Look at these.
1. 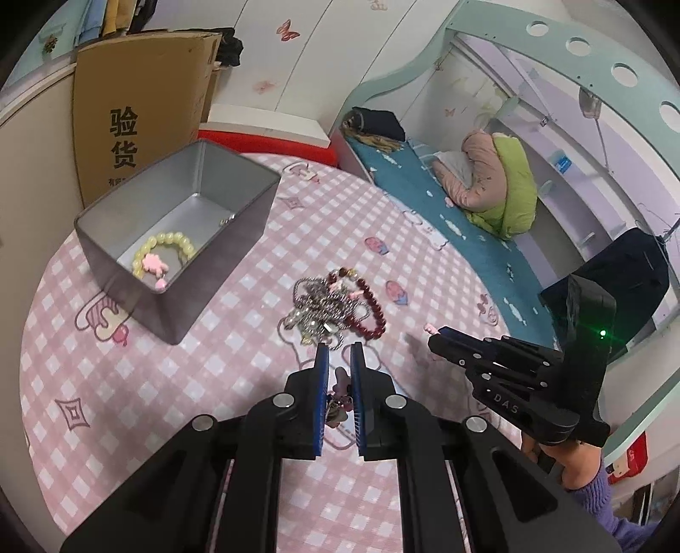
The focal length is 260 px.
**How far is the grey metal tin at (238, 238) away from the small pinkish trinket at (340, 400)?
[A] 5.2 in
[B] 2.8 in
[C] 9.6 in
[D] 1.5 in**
A

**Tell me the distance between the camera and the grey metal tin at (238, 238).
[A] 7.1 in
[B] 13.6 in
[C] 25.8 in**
A

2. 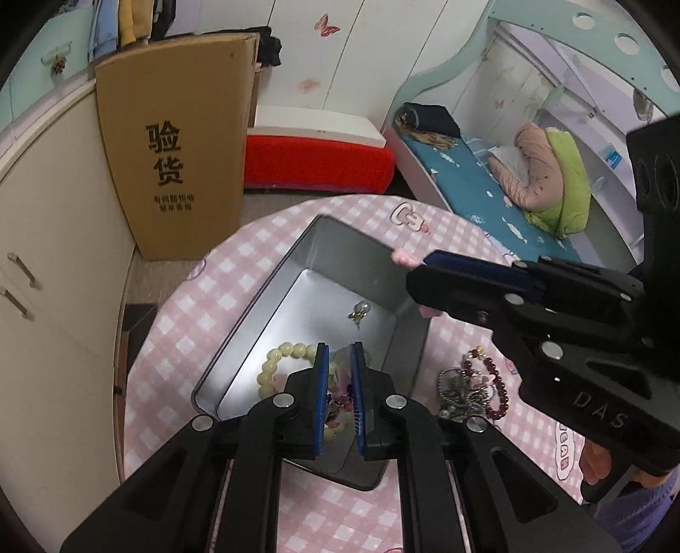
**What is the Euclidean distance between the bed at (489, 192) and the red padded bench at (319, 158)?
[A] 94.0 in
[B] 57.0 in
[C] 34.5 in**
C

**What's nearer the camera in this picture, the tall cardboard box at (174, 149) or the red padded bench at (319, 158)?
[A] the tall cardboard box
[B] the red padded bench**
A

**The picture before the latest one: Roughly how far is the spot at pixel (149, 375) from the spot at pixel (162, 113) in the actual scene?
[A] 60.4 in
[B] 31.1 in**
B

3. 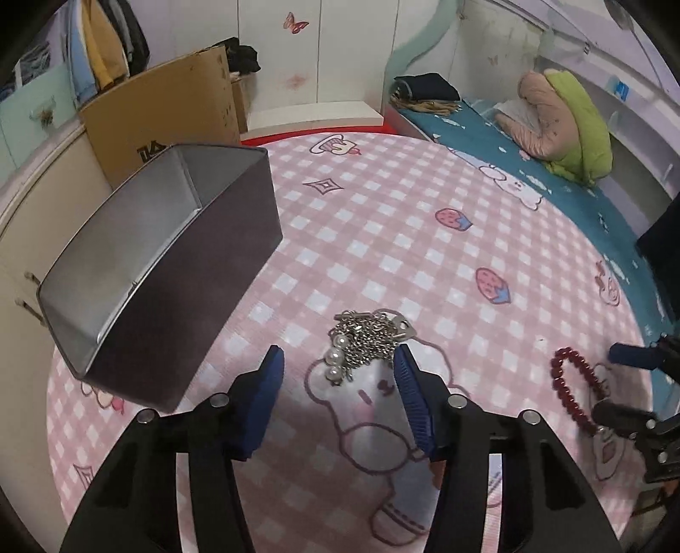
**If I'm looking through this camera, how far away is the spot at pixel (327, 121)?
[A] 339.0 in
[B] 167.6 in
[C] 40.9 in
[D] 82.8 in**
C

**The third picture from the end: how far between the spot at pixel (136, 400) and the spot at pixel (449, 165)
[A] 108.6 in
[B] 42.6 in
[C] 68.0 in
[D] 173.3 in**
C

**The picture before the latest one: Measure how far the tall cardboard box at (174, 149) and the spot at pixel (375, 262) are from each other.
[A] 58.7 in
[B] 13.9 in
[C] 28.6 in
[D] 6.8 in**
C

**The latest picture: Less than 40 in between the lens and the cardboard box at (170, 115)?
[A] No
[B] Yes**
B

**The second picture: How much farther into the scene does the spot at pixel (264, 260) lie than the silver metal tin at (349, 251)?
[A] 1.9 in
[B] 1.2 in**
B

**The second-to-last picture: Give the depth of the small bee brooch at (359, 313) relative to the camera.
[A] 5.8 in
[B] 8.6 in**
B

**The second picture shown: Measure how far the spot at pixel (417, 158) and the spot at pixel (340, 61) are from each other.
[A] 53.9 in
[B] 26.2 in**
B

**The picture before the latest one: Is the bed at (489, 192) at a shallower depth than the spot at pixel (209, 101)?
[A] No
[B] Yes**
A

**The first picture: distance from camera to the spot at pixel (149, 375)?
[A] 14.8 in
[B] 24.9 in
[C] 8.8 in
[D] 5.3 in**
D

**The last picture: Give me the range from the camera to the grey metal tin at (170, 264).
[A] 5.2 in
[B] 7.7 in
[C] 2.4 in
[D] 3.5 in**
D

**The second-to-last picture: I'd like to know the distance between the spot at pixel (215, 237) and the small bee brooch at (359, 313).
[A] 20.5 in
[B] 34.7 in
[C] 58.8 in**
B

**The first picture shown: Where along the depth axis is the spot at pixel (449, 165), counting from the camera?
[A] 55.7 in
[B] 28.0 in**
A

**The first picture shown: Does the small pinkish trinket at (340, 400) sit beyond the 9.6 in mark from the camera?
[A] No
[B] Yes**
A

